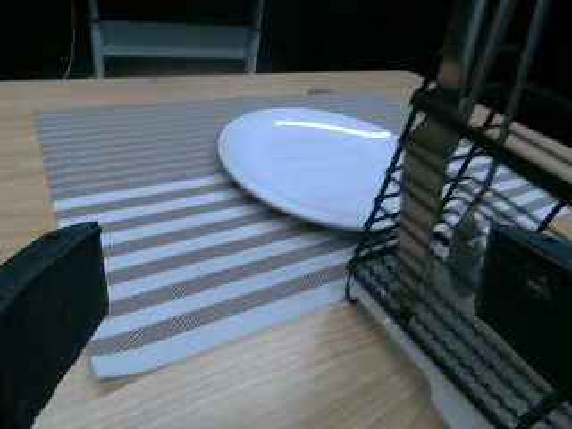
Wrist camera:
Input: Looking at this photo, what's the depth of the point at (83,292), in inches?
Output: 2.9in
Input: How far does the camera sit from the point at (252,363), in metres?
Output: 0.196m
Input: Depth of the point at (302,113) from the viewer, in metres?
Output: 0.421m
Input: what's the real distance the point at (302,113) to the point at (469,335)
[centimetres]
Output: 27.2cm
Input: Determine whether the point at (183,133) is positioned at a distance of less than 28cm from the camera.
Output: no
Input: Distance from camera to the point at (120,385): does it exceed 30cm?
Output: no
